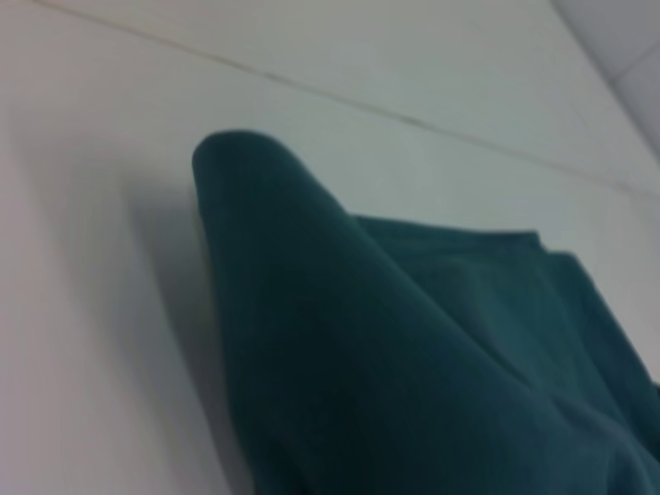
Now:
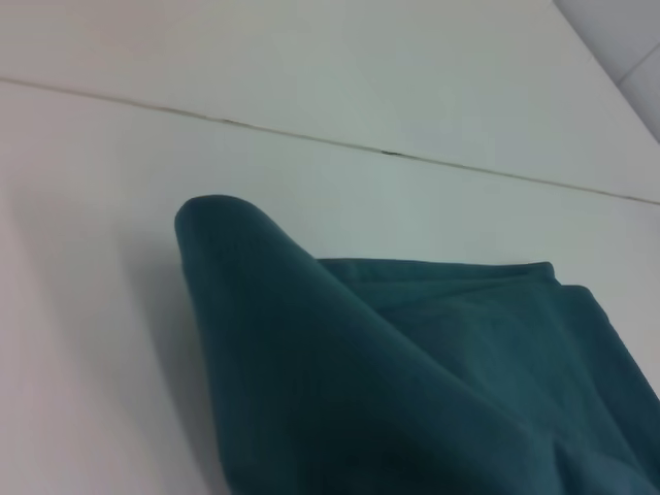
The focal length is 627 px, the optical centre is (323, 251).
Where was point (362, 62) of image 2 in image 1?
[386, 32]
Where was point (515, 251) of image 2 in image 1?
[518, 220]
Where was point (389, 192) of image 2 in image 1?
[409, 153]
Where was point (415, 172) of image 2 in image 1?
[432, 139]
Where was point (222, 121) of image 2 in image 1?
[264, 70]
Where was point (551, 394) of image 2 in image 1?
[547, 347]
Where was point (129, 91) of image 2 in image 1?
[183, 32]
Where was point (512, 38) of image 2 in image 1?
[518, 28]
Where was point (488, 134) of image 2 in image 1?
[496, 113]
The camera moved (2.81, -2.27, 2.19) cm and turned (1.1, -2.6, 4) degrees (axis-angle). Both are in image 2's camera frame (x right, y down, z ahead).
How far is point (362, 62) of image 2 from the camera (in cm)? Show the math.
Same point in image 1: (386, 32)
Lens distortion: small
Without the rotation = (386, 32) rotated by (-1.1, 2.6, -4) degrees = (399, 40)
Disparity in x = 399 − 362 = 37 px
Pixels from centre = 399 − 323 = 76 px
Depth = (focal length × move right − pixels from centre × move ahead) / disparity = (627 × 2.81 − 76 × 2.19) / 37 = (1761.87 − 166.44) / 37 = 1595.43 / 37 = 43.1 cm
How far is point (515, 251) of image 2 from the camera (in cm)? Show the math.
Same point in image 1: (518, 220)
Lens distortion: small
Without the rotation = (518, 220) rotated by (-1.1, 2.6, -4) degrees = (547, 217)
Disparity in y = 217 − 251 = -34 px
Pixels from centre = 217 − 251 = -34 px
Depth = (focal length × move down − pixels from centre × move ahead) / disparity = (627 × (-2.27) − (-34) × 2.19) / (-34) = (-1423.29 − (-74.46)) / (-34) = -1348.83 / (-34) = 39.7 cm
